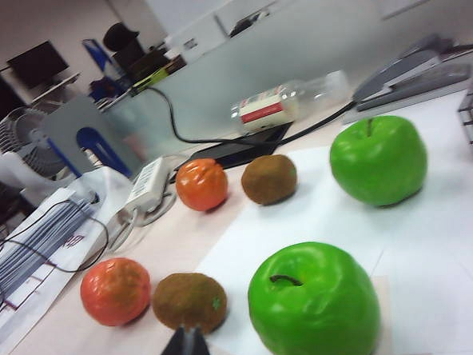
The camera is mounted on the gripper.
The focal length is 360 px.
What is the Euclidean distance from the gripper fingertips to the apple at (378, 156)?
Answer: 26.0 cm.
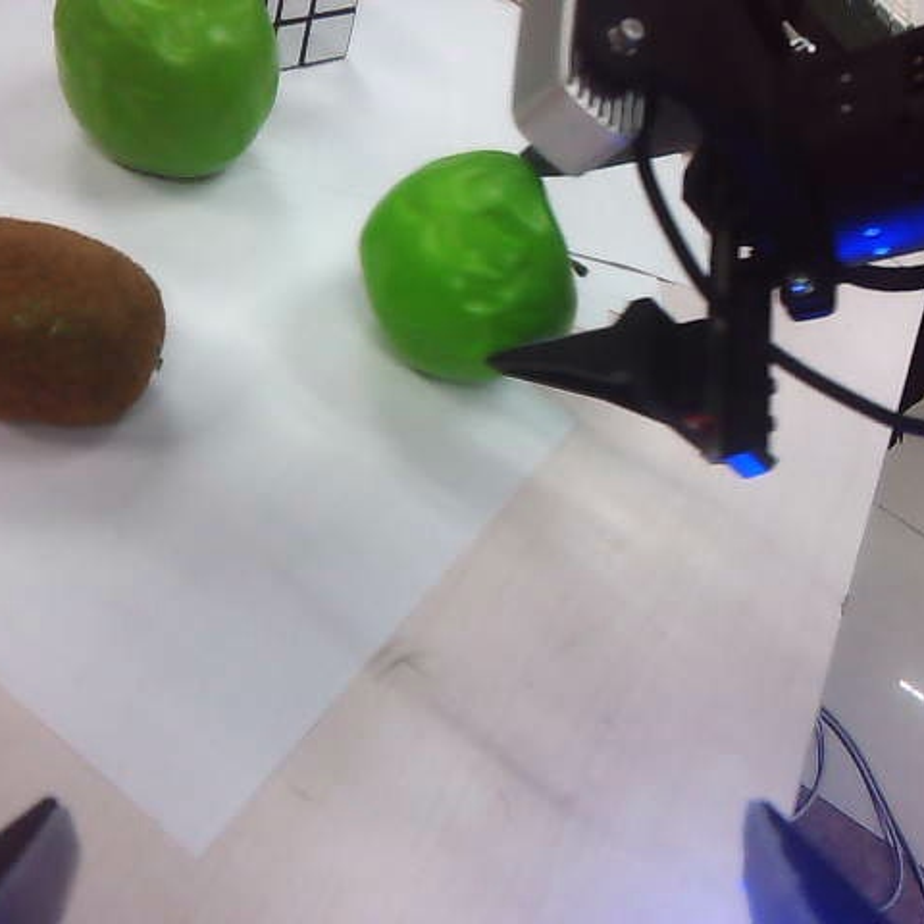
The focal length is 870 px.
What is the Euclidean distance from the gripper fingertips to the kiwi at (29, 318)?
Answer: 19.9 cm.
